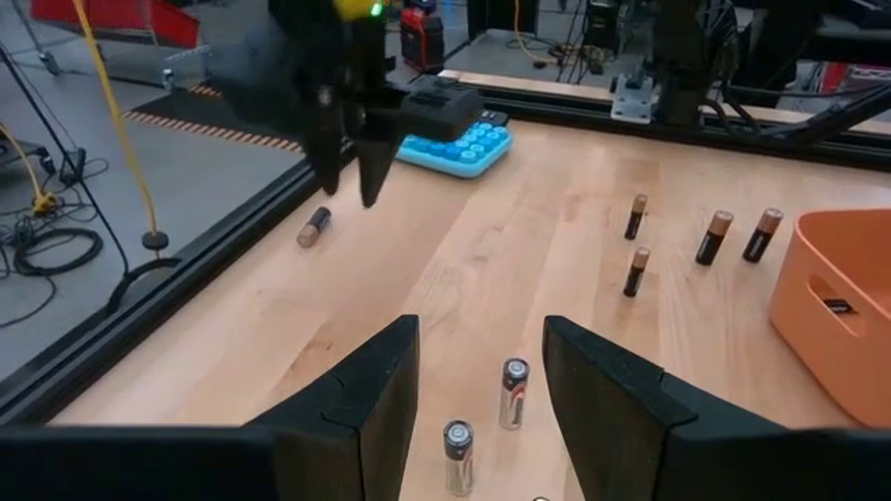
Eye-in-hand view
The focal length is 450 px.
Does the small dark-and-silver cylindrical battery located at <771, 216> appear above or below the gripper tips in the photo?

Above.

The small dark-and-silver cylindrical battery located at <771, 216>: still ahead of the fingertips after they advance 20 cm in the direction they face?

Yep.

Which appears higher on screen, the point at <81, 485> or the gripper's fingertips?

The gripper's fingertips.

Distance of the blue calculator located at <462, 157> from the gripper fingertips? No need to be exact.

16 in.

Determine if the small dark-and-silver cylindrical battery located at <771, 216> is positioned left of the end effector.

Nope.

